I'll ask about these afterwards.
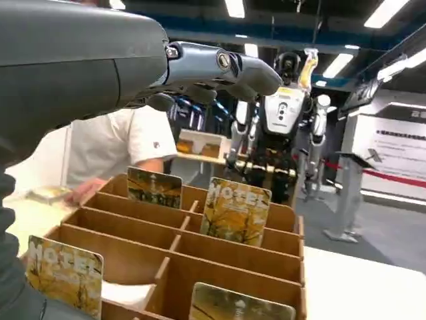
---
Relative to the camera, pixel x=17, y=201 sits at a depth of 0.57 metres.
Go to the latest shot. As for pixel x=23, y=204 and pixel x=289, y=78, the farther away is pixel x=289, y=78.
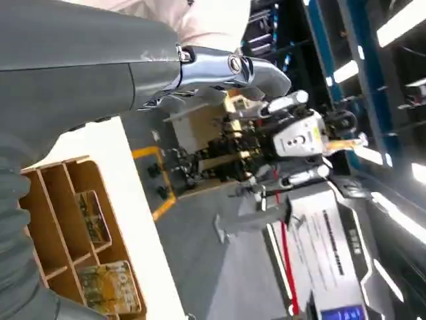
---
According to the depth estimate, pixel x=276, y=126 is 2.27 metres from the camera.
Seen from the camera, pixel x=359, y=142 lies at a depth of 2.31 metres.
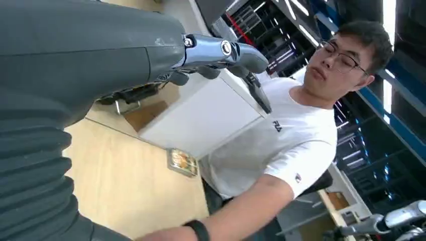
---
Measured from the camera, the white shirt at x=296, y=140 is 0.61 metres away.
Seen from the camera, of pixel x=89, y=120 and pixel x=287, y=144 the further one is pixel x=287, y=144.
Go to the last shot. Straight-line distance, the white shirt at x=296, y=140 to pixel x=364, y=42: 0.29 metres.
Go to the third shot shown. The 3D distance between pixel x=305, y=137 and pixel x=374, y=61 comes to 0.25 metres.
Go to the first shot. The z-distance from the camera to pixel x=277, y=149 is 2.30 metres.
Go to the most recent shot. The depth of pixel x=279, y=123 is 0.64 metres.
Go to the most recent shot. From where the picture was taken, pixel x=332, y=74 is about 0.58 metres away.
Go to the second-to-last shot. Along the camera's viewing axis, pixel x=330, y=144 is 2.33 metres out.
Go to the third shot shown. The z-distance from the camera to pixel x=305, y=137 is 0.60 metres.
